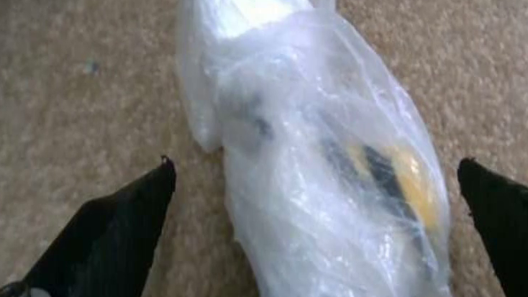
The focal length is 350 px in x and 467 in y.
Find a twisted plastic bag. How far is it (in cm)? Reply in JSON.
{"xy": [337, 200], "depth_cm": 6.9}
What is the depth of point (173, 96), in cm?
15.8
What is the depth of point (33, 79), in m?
0.165
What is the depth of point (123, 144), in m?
0.145
